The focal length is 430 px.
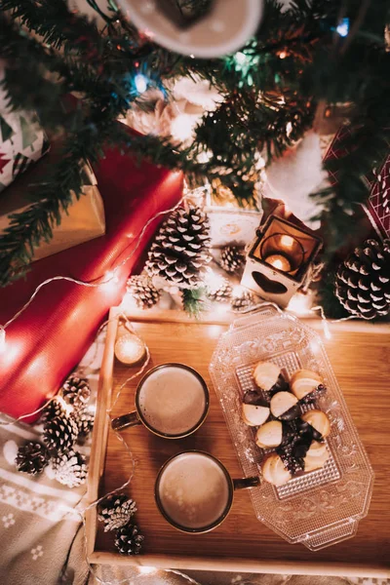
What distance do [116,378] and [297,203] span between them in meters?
0.45

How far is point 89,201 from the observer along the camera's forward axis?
717 millimetres

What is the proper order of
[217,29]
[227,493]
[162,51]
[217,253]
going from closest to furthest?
[217,29] → [162,51] → [227,493] → [217,253]

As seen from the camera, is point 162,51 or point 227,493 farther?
point 227,493

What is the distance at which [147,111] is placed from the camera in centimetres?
64

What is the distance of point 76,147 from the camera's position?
52cm

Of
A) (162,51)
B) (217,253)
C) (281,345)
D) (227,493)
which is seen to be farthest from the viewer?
(217,253)

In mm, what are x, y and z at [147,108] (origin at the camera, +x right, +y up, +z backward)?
(-69, 268, -630)

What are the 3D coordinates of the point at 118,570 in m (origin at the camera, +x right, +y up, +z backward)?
(-0.15, -0.54, -0.84)

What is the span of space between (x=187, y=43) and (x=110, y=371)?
59 cm

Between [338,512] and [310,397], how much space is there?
191 millimetres

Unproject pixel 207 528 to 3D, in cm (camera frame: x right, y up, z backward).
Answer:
(2, -36, -66)

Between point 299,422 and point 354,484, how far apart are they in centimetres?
14

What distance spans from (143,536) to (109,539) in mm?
59

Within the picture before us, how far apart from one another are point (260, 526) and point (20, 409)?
476 mm

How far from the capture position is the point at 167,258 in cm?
79

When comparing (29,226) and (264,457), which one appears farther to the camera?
(264,457)

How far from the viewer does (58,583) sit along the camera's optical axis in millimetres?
844

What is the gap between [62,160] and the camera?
1.75 feet

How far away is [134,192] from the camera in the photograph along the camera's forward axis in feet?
2.79

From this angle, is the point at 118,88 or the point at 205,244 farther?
the point at 205,244

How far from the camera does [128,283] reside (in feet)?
2.97

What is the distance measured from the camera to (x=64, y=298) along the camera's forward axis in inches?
29.6
